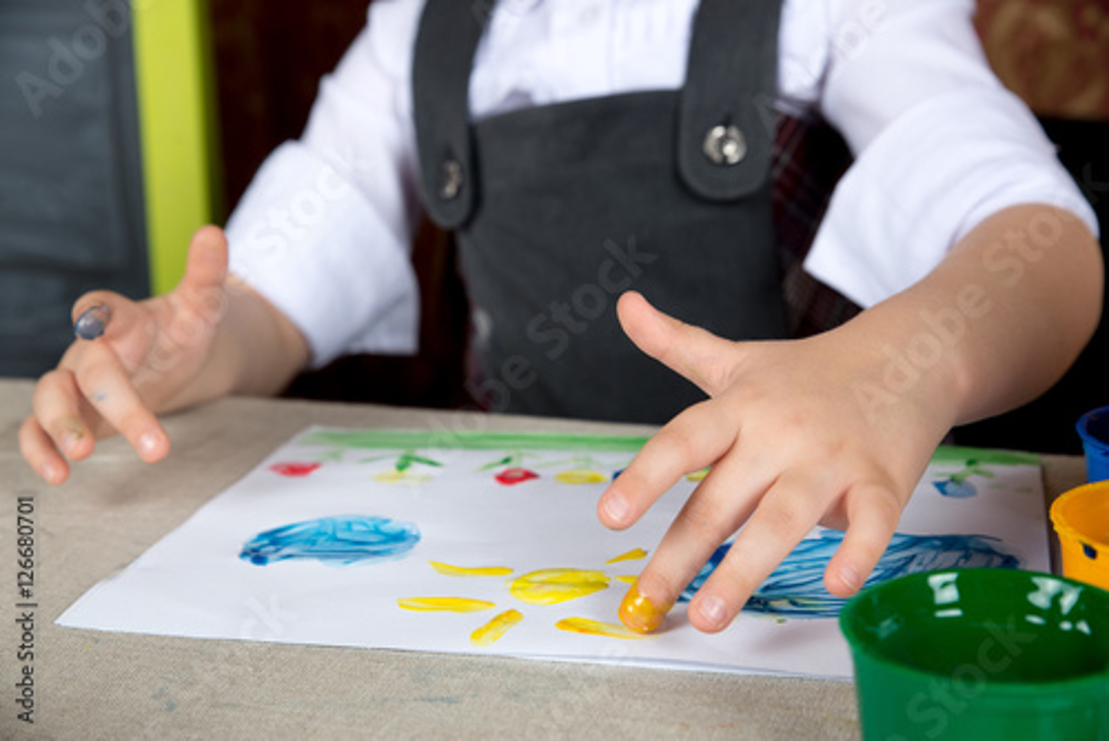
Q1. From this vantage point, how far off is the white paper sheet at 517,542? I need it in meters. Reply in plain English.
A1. The camera sees the white paper sheet at 517,542 at a depth of 0.546 m.

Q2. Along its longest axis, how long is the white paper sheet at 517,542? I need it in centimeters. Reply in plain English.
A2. Along its longest axis, the white paper sheet at 517,542 measures 29.5 cm.

